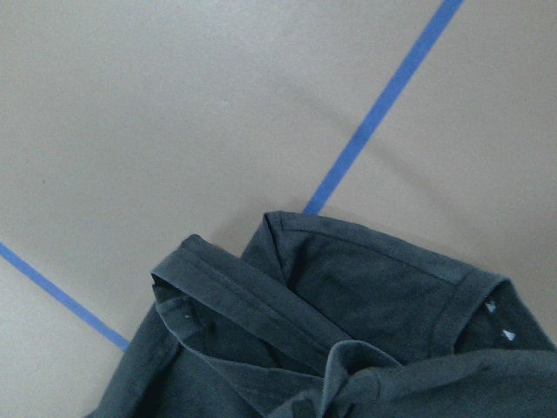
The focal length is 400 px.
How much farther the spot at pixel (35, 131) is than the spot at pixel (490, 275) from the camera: 6.8 centimetres.
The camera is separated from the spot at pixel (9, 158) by 31.9 centimetres.
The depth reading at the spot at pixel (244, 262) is 26.8 centimetres.
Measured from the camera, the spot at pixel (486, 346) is 24.4 centimetres away.
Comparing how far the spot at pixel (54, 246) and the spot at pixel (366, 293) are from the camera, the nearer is the spot at pixel (366, 293).
